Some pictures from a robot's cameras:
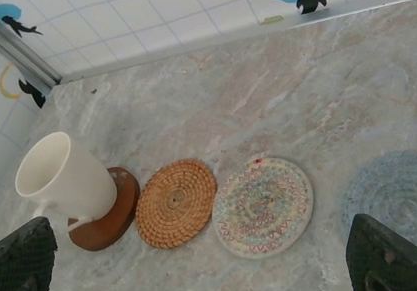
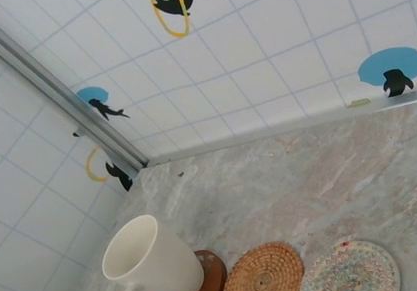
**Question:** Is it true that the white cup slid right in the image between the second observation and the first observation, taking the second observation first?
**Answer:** no

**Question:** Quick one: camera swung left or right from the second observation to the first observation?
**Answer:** right

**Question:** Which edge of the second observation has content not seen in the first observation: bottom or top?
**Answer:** top

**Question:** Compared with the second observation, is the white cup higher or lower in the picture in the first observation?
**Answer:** higher

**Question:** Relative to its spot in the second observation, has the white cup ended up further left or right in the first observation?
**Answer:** left

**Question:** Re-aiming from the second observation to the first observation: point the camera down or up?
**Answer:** down

